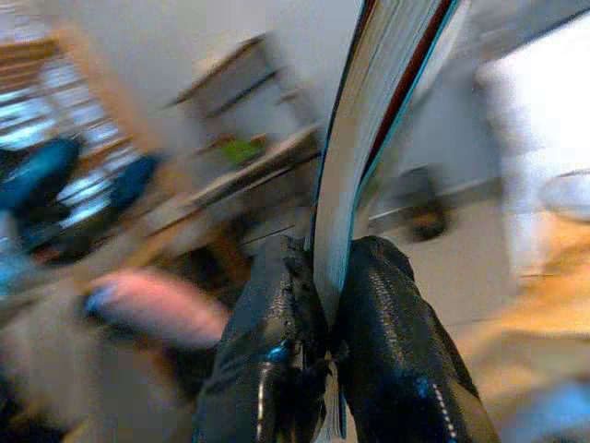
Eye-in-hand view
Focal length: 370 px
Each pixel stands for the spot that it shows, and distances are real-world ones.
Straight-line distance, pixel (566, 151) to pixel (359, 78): 61.8 centimetres.
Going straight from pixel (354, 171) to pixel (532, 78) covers 100.4 centimetres.
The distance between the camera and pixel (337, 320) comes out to 7.2 centimetres.
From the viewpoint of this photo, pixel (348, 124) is 6.2 centimetres away.
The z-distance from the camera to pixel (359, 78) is 6.0 centimetres.
